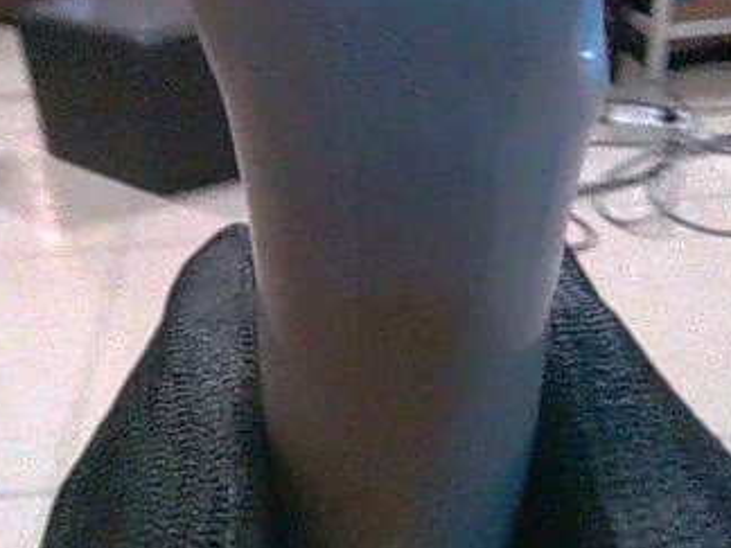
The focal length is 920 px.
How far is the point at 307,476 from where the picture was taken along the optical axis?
0.062m

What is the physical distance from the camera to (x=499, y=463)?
62mm

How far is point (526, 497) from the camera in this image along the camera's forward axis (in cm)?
6.8

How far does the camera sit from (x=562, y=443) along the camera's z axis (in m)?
0.065

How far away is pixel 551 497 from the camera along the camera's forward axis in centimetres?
6.5

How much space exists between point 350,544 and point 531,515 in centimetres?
1.4

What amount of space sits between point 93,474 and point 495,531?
0.029 m

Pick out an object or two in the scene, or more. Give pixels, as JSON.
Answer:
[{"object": "broom handle", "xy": [391, 116]}]

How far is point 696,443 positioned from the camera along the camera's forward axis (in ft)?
0.211

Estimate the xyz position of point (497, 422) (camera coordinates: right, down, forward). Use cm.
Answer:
(0.8, 0.9, 6.0)

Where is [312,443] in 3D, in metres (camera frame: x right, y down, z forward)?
(-0.004, 0.011, 0.060)

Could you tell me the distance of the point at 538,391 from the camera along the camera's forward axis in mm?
63

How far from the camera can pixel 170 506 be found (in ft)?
0.192

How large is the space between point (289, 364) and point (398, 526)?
13mm
